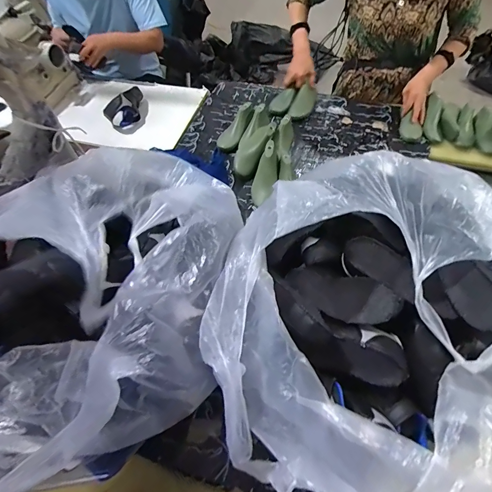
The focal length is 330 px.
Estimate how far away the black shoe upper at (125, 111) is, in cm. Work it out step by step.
Edge pixels: (109, 121), (142, 94)
Actual size ≈ 15.2 cm
Apparent size = √((142 − 109)² + (121 − 94)²) = 43 px
Depth = focal length × actual size ÷ apparent size = 330 × 15.2 ÷ 43 = 116.7 cm
